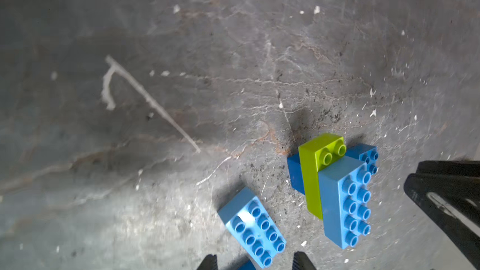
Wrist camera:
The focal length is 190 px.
Suppose I mirror this picture across its vertical axis. Would the lime-green long lego brick at pixel (325, 149) then appear on the right or left?
1. left
2. right
1. left

Scanning the photo from right to left, which object comes up first: the blue square studded brick at pixel (246, 220) or the lime-green long lego brick at pixel (325, 149)?
1. the lime-green long lego brick
2. the blue square studded brick
1. the lime-green long lego brick

